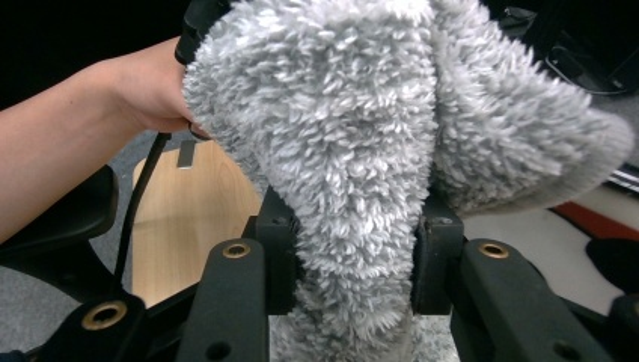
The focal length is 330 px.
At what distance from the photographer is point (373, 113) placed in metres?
0.071

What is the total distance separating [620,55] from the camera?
1.101 meters

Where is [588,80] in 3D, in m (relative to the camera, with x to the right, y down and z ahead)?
(1.056, -0.394, 1.265)

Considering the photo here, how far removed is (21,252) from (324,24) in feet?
1.182

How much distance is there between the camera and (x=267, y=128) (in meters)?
0.077

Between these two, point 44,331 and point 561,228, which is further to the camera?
point 44,331

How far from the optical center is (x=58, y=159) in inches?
9.77

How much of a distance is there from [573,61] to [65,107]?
1.657 m

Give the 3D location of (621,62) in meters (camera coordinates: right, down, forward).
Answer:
(1.035, -0.406, 1.109)

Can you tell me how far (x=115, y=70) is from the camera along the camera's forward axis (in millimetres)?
225

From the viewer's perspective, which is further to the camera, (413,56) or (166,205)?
(166,205)

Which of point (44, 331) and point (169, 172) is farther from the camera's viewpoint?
point (44, 331)

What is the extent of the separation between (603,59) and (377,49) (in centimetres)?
154.1

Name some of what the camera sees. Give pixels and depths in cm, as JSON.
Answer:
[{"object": "grey fluffy microfibre cloth", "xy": [360, 151], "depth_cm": 7.4}]

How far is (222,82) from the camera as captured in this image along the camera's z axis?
0.076m

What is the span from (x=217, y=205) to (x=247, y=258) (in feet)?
1.206

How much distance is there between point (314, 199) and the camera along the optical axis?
0.078 m

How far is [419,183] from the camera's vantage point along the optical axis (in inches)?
3.16
